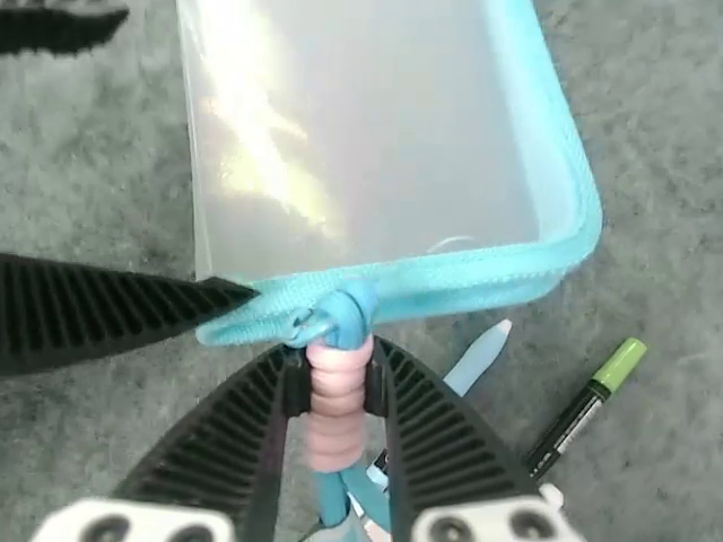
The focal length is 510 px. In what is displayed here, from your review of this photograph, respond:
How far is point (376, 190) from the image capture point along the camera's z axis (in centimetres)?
21.7

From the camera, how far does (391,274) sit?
17.1 centimetres

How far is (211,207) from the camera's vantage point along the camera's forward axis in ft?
0.70

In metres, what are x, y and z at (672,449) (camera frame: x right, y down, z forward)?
(0.136, 0.081, 0.232)

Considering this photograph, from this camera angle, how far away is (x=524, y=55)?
0.23m

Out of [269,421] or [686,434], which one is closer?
[269,421]

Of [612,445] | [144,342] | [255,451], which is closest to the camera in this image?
[255,451]

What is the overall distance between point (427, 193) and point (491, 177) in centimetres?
2.8

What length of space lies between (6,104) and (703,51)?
308 millimetres

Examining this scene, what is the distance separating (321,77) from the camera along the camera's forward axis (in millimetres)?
219

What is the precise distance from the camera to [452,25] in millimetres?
225

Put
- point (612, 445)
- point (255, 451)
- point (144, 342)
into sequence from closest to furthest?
point (255, 451) → point (144, 342) → point (612, 445)

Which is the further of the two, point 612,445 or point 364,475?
point 612,445

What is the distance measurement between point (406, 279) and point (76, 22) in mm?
119

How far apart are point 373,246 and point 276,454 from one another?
0.409 feet

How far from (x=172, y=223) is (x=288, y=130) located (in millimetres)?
62

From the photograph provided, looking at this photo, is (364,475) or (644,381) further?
(644,381)

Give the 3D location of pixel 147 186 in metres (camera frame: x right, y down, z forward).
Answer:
(-0.093, -0.035, 0.211)

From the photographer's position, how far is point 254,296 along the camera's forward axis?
6.57 inches

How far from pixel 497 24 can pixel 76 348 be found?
8.28 inches

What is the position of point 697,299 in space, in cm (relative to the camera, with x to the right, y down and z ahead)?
(14.9, 1.3, 23.5)

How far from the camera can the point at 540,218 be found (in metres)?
0.21

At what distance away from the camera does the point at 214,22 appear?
0.21m
